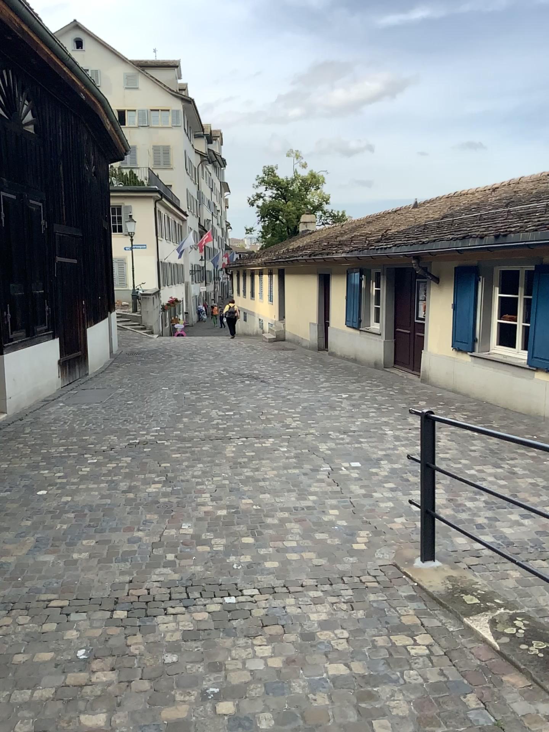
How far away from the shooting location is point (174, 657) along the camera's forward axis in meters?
2.82

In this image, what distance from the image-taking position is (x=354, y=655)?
2838 millimetres

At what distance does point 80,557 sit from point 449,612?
2282mm

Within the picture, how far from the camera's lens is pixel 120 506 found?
15.7 feet

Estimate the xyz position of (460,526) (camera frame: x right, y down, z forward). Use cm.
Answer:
(140, 126, 456)

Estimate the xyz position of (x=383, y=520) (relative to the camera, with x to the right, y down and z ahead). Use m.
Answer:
(0.85, 1.25, 4.70)

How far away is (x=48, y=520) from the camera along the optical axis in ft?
14.8

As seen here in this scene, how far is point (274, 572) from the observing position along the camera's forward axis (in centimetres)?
377

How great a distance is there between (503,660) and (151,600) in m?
1.83

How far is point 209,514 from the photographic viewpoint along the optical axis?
15.3 feet

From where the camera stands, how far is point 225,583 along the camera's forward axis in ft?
11.8

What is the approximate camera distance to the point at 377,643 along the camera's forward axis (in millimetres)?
2938

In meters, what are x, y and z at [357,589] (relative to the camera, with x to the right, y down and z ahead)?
(0.49, 1.35, 3.55)

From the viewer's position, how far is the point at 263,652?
2863mm
